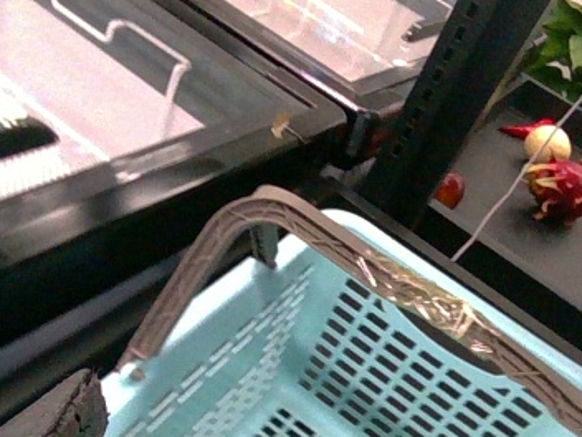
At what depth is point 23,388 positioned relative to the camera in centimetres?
47.8

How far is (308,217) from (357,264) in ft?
0.107

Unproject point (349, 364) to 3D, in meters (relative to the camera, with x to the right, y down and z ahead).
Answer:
(0.054, 0.135, 0.600)

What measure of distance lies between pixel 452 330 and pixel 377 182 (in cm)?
56.6

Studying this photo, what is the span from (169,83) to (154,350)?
0.564 meters

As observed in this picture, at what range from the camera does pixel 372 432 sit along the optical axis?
0.612 metres

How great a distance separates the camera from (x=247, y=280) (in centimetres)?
43.3

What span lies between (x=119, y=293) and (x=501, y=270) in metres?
0.536

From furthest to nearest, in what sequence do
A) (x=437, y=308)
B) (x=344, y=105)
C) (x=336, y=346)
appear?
(x=344, y=105) > (x=336, y=346) > (x=437, y=308)

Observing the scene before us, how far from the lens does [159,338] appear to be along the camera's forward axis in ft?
1.125

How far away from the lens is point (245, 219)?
0.329m

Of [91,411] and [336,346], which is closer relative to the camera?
[91,411]

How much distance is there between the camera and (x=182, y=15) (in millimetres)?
889

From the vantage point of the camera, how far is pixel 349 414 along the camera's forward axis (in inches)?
24.35

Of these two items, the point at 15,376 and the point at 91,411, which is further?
the point at 15,376

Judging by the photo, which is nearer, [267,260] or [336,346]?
[267,260]

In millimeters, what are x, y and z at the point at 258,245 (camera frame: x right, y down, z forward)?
(-21, 18, 431)

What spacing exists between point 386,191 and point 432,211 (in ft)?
0.321

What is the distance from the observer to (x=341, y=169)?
884 mm

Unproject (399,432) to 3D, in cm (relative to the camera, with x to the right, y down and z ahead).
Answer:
(10.1, 19.9, 59.7)

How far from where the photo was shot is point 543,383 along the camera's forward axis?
0.288m

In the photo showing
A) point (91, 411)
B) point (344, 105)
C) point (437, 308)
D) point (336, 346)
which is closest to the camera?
point (91, 411)

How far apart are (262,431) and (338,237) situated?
0.341 m
